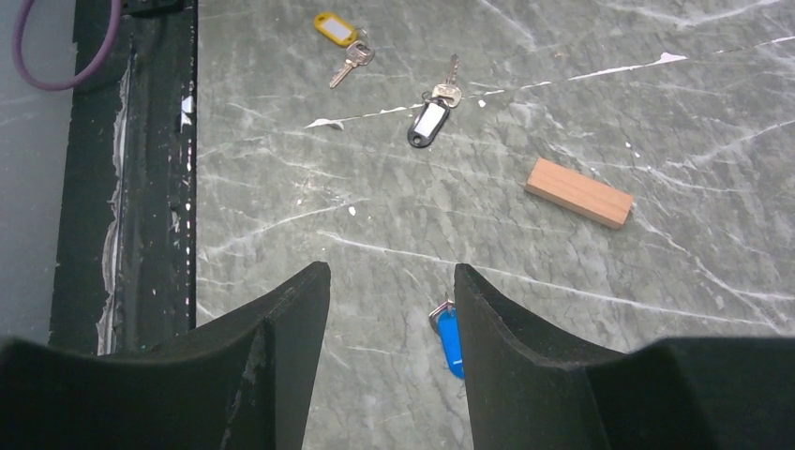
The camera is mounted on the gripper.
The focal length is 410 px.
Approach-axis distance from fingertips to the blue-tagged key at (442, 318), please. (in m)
0.056 m
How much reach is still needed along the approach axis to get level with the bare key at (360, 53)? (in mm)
276 mm
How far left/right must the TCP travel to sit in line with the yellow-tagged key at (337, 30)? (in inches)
Left: 2.3 in
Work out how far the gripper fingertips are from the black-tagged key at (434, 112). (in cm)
22.7 cm
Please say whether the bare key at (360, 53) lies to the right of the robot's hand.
Nope
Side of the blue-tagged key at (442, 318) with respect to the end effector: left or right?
Right
